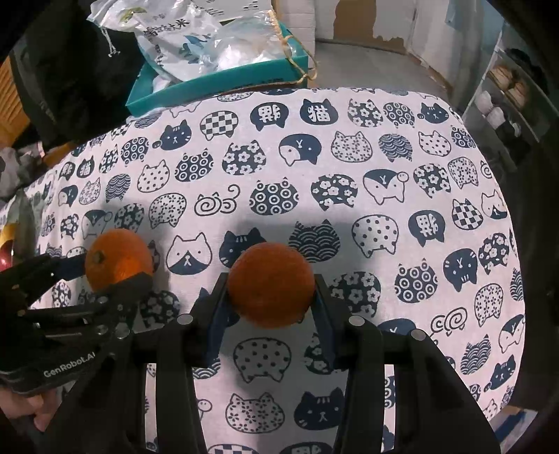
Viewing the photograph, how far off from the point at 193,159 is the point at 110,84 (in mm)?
502

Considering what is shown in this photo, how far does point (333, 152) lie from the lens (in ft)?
0.625

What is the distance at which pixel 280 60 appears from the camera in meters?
0.288

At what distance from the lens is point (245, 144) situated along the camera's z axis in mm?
199

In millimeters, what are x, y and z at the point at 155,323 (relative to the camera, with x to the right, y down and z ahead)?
(-97, 83, 152)

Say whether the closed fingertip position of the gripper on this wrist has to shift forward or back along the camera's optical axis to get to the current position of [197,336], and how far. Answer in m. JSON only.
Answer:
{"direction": "back", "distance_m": 0.058}

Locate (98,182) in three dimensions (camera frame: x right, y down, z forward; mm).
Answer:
(-214, -54, 202)

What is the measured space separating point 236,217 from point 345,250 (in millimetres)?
93

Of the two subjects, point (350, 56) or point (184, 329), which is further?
point (350, 56)

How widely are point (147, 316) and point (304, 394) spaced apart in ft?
0.466

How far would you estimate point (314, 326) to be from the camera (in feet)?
0.467

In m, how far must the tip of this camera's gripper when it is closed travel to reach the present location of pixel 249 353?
0.060

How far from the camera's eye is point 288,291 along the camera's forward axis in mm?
92

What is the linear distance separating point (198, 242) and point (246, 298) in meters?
0.099

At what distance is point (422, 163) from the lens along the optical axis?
0.566 ft

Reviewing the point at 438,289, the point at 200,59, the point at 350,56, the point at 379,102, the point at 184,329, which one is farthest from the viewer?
the point at 350,56

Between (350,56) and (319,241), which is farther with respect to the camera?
(350,56)

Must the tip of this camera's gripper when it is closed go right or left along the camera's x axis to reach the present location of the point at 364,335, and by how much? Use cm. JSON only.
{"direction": "right", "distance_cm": 3.3}

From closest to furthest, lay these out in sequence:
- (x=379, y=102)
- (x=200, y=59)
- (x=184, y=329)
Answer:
(x=184, y=329) < (x=379, y=102) < (x=200, y=59)

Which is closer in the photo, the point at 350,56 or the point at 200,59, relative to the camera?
the point at 200,59

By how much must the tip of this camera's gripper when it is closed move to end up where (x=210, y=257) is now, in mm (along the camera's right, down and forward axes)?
(-50, -11, 42)

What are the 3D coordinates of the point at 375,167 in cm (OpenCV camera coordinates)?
(9.9, -5.5, 18.2)

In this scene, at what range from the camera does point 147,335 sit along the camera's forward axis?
68mm

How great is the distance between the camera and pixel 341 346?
66 mm

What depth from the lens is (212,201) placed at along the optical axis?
0.188 m

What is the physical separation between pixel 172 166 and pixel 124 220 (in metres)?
0.077

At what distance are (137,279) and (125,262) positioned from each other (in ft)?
0.056
